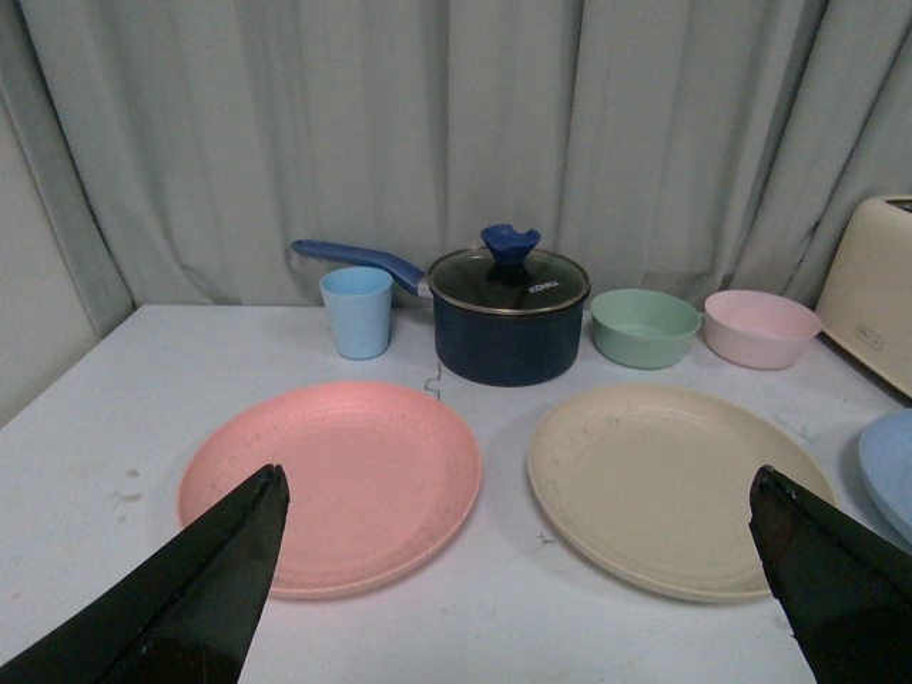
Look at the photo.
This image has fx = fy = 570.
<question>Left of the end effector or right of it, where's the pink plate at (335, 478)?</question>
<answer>left</answer>
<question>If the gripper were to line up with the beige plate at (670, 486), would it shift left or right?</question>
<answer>right</answer>
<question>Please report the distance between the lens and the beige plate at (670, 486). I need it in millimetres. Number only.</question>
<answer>449</answer>
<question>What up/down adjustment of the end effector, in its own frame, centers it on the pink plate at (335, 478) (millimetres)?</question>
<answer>down 252</answer>
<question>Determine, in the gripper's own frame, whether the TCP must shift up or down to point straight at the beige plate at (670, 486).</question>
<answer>down</answer>
